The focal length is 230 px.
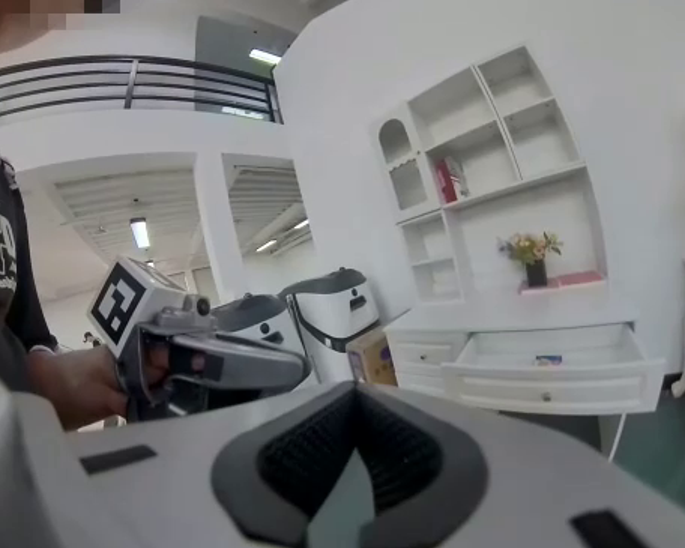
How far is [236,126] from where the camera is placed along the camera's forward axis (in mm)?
1854

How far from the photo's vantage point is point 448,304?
114.9cm

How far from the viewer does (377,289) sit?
1.809 m

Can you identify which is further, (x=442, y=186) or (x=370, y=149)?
(x=370, y=149)

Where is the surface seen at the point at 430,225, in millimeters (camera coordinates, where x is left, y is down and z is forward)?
(-564, -314, 1381)

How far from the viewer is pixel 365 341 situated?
118.8cm

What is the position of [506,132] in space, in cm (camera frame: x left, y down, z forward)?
(-71.7, -63.7, 76.3)

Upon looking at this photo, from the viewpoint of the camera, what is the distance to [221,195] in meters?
1.745

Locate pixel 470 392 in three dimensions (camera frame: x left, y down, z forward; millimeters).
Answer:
(-373, 354, 562)

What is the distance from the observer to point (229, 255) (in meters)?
1.734

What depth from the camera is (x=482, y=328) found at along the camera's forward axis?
0.728 metres

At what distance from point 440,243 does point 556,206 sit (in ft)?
2.304

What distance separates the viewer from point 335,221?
198.1 centimetres

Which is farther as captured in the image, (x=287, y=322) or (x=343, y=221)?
(x=343, y=221)

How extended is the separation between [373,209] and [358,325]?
85.6cm

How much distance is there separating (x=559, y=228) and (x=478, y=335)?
754mm

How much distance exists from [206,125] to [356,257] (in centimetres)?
178.6

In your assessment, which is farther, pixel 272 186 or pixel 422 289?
pixel 272 186

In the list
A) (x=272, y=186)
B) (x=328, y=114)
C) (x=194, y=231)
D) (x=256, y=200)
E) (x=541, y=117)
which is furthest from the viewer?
(x=194, y=231)

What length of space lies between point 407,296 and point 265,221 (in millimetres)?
3863

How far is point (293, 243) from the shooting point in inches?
206.00

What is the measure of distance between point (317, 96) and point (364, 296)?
185.4 centimetres

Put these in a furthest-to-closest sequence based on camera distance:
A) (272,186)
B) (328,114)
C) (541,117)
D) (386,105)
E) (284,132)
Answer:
(272,186), (284,132), (328,114), (386,105), (541,117)
